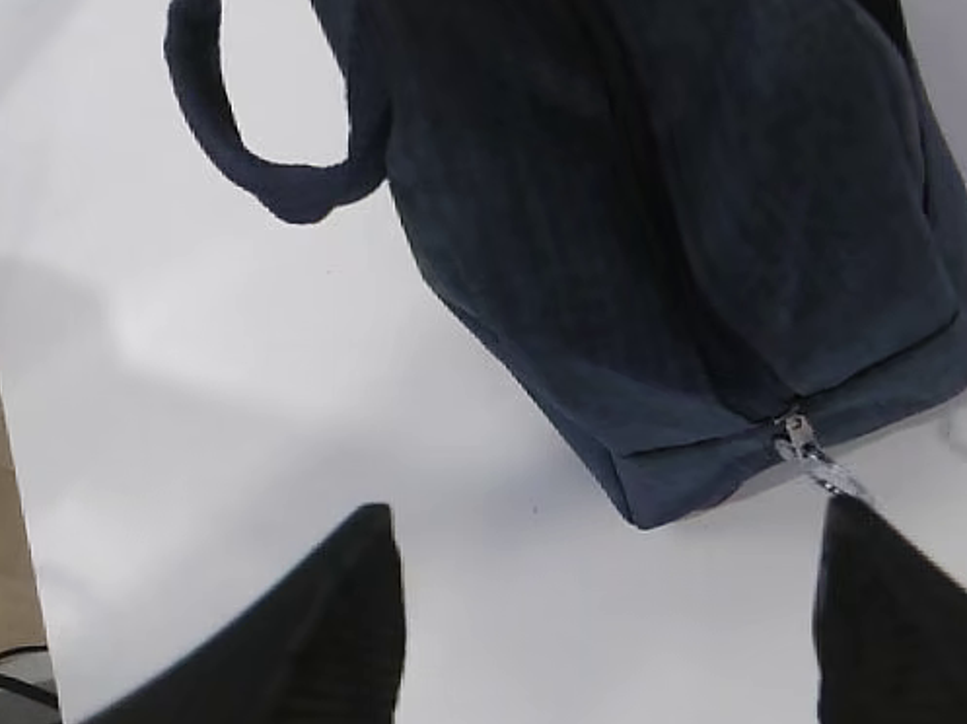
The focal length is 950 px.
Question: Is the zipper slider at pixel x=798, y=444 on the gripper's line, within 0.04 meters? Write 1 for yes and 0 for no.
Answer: 0

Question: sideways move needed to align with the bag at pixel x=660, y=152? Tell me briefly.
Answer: It's 0.012 meters to the right.

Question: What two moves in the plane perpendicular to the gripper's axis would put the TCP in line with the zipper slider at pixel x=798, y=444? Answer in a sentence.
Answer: It's 0.055 meters to the right and 0.053 meters down in the gripper's frame.

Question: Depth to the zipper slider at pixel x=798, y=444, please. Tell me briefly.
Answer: That's 0.258 meters.

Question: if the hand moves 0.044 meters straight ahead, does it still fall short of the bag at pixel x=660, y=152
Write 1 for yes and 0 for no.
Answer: 1

